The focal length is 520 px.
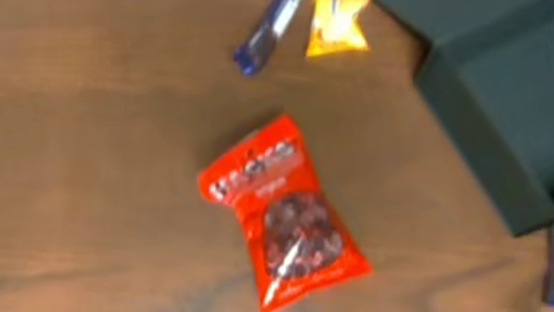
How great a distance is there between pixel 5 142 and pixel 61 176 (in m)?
0.074

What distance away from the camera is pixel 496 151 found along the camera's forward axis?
0.476 metres

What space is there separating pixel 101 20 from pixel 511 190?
1.493 ft

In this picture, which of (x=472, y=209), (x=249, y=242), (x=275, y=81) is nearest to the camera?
(x=249, y=242)

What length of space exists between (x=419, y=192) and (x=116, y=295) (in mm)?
308

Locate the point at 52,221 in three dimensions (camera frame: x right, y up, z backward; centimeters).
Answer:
(-22.3, -6.5, -50.1)

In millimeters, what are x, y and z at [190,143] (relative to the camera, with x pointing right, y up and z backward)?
(-90, 12, -530)

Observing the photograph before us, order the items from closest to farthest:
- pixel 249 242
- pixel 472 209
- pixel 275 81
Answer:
pixel 249 242
pixel 472 209
pixel 275 81

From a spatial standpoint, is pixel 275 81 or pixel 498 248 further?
pixel 275 81

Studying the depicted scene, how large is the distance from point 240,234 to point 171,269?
7.4 centimetres

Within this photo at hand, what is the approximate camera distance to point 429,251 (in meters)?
0.503

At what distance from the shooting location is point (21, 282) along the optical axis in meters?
0.481

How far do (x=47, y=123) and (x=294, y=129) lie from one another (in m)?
0.260

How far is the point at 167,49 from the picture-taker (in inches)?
22.20

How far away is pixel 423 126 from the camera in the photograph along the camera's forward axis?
543 millimetres

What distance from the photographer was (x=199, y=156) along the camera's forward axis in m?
0.526

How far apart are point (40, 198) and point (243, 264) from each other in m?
0.214

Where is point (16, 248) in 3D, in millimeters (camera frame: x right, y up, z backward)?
(-255, -91, -491)

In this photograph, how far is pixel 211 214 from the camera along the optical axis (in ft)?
1.664

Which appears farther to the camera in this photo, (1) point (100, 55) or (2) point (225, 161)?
(1) point (100, 55)

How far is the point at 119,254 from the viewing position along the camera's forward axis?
493 millimetres

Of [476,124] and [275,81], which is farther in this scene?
[275,81]

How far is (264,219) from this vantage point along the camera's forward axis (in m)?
0.473
